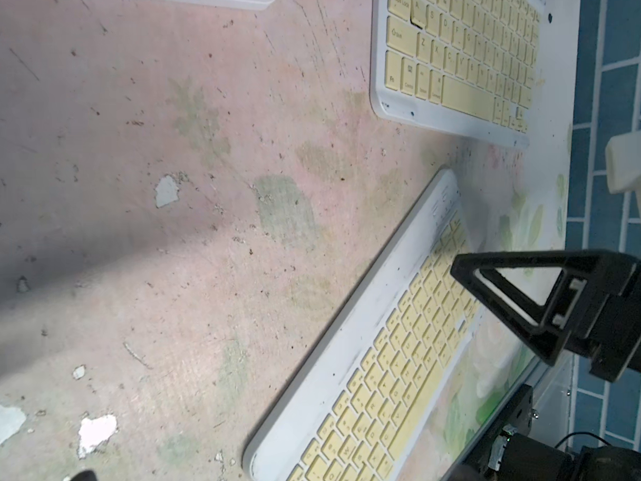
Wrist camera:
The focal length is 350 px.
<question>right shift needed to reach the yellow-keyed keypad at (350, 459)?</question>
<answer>yep</answer>
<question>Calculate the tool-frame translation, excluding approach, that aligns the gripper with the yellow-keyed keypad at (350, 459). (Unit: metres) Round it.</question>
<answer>0.05 to the right, 0.13 down</answer>
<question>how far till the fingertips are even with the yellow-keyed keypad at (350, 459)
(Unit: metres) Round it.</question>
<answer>0.10</answer>
